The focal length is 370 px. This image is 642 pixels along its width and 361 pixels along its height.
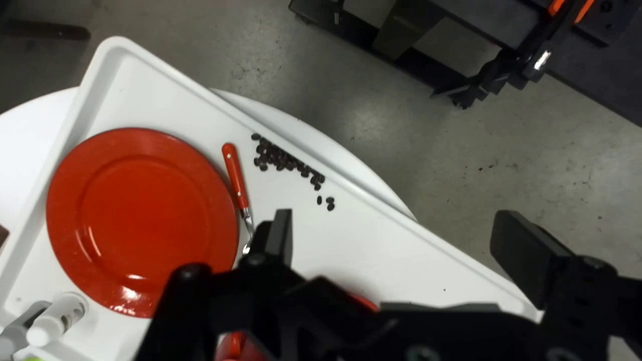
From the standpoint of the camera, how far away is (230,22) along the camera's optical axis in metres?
1.173

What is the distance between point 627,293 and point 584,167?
1.288 meters

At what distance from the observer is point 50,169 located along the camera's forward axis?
1.489 ft

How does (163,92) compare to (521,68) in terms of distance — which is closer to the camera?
(521,68)

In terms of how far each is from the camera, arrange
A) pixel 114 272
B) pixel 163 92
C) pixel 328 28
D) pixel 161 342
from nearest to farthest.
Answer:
1. pixel 161 342
2. pixel 163 92
3. pixel 114 272
4. pixel 328 28

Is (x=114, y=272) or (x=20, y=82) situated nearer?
(x=114, y=272)

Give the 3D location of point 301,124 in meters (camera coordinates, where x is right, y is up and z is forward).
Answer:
(-0.024, 0.072, 0.467)

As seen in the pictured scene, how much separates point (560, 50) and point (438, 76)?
74.9 cm

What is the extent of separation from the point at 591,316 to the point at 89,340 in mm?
631

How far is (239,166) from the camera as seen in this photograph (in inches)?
18.44

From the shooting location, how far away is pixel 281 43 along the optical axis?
1.168 metres

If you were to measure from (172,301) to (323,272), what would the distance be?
40.7 cm

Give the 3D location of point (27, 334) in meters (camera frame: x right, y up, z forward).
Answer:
(-0.367, -0.194, 0.462)

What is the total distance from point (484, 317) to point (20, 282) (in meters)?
0.634

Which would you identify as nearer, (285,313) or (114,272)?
(285,313)

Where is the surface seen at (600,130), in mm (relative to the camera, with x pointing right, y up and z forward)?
(872, 155, 1145)

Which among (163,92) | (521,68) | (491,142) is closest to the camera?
(521,68)

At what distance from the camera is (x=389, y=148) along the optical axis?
118.6 cm

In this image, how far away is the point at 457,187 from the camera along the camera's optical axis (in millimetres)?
1192

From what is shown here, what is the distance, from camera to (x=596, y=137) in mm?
1149

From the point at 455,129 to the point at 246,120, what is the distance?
0.884 meters

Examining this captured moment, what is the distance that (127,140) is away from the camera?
1.479 feet

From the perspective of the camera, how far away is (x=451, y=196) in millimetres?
1199
